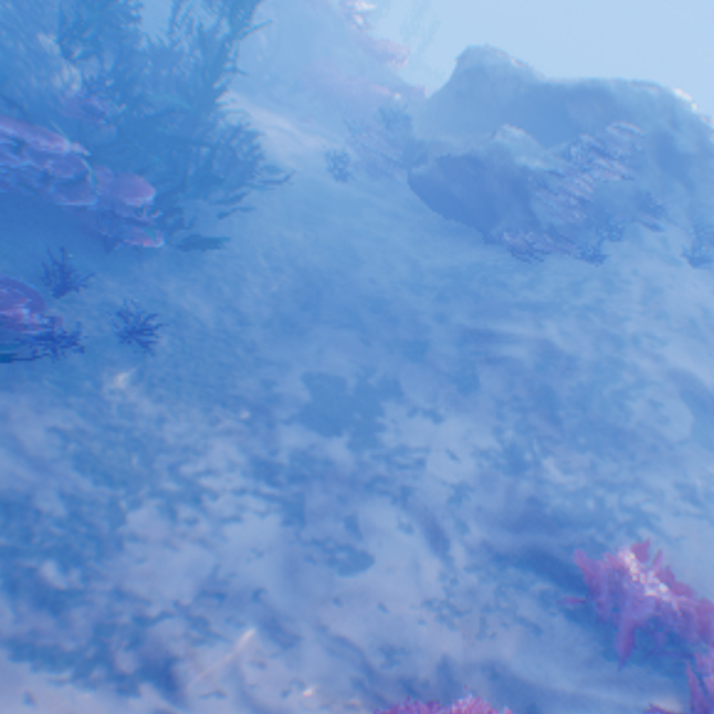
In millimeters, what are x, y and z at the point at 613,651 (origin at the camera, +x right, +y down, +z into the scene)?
(2715, 3048, 8157)

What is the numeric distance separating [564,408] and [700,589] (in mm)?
2904

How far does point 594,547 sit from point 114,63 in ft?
33.9

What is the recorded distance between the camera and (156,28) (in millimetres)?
19506

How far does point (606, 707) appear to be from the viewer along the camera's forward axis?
298 inches

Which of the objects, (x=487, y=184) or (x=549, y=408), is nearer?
(x=549, y=408)

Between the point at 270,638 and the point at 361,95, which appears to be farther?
the point at 361,95

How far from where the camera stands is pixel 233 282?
36.9ft

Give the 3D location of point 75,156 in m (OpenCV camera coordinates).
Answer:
(-3.48, -2.57, 10.43)

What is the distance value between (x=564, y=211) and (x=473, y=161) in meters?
1.99

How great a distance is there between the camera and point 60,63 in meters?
11.5

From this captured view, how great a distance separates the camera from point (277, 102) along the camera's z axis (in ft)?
66.5

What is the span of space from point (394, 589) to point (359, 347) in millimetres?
3680

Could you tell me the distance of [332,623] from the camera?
26.4 feet

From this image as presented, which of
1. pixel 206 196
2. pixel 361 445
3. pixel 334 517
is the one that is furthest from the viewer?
pixel 206 196

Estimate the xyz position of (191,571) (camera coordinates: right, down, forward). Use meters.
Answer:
(-1.53, 2.05, 8.10)

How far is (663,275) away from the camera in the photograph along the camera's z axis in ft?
42.2

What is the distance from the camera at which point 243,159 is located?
1495 centimetres

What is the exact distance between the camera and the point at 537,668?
792 centimetres

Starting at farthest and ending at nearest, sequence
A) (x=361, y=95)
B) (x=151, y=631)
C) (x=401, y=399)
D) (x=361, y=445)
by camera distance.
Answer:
(x=361, y=95) → (x=401, y=399) → (x=361, y=445) → (x=151, y=631)

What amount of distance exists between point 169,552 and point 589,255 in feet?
26.3

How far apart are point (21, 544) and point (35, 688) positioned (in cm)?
131

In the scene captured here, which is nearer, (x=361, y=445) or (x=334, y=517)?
(x=334, y=517)
